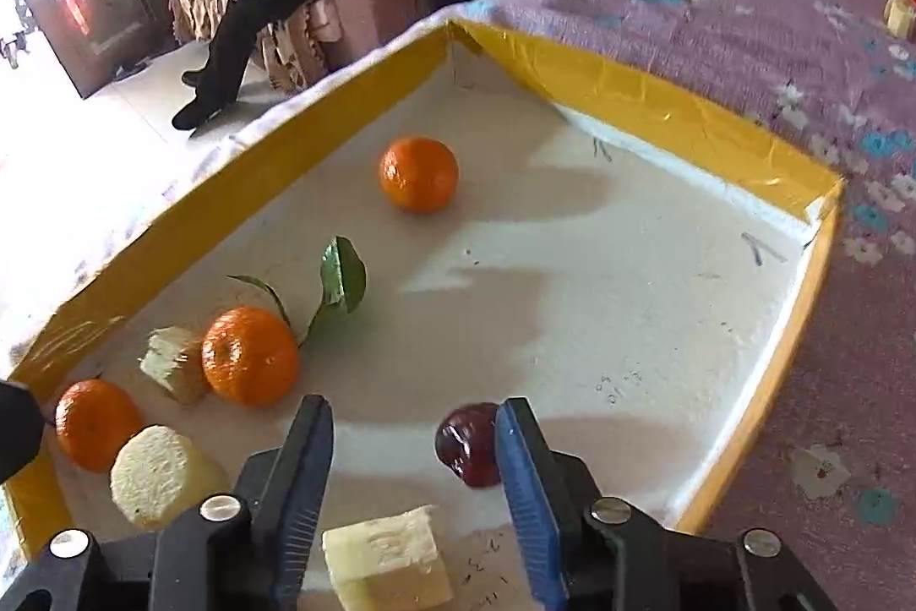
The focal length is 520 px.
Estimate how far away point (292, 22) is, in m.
1.463
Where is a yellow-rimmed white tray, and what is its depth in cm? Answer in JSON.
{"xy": [622, 266], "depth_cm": 20.0}
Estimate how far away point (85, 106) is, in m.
2.294
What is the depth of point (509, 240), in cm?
21.8
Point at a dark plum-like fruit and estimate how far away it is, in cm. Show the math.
Pixel: (462, 445)
Opposite edges: (465, 405), (468, 486)
Apparent size = √((468 - 465)² + (486 - 405)²) = 81 px
True size ≈ 2.6 cm
Distance from the camera = focal length × true size / apparent size = 520 × 2.6 / 81 = 16.7 cm
